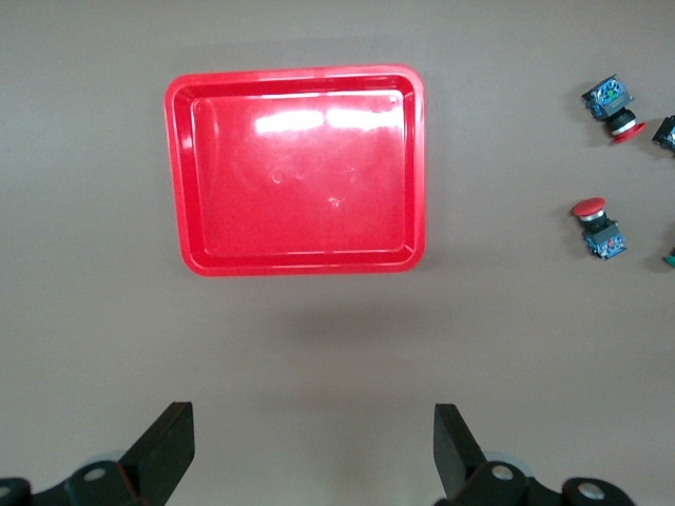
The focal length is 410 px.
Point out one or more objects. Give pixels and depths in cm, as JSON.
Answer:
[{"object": "red tray", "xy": [296, 170], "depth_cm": 56.3}]

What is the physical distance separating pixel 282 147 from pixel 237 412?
1.386 feet

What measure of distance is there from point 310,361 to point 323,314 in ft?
0.260

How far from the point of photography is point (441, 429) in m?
0.139

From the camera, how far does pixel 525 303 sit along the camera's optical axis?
591 millimetres

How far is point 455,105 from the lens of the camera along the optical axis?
533 mm

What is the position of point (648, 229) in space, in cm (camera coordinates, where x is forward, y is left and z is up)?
(55.7, -42.3, 3.9)

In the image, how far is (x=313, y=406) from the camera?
2.124 ft

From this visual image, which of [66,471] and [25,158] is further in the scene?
[66,471]

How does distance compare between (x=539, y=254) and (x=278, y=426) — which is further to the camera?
(x=278, y=426)

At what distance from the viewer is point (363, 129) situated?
546 millimetres

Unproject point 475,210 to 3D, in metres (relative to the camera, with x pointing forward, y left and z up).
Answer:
(0.563, -0.185, 0.065)

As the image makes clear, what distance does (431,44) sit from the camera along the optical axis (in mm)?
517

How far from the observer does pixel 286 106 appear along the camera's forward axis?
21.42 inches

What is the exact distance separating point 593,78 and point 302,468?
2.342 feet

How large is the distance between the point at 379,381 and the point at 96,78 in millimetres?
587

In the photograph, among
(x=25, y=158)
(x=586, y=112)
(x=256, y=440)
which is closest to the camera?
(x=586, y=112)

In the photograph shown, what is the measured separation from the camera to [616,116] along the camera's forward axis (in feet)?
1.686
